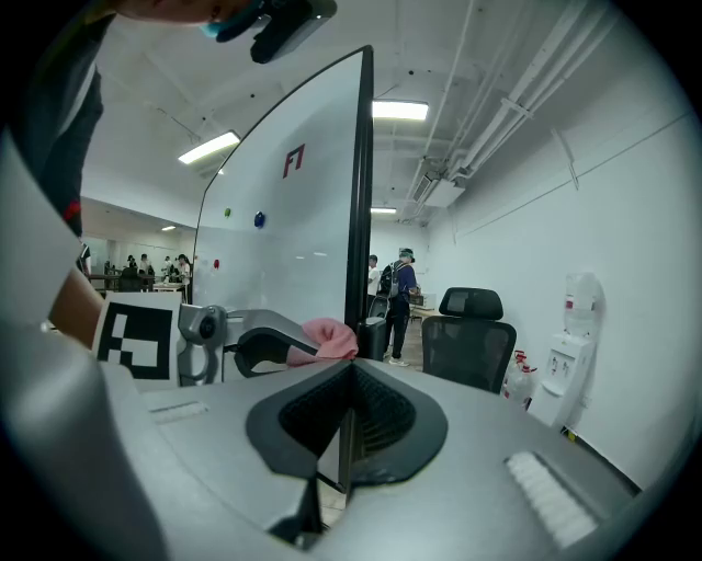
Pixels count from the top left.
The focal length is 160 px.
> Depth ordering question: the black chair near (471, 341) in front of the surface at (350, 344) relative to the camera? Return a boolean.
False
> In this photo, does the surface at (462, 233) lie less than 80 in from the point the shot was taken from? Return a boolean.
False
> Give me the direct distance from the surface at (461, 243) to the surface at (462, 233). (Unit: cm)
24.1 cm
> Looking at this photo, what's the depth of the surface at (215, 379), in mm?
99 mm
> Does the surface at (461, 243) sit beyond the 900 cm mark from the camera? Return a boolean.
False
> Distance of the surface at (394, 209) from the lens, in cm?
450.8 cm
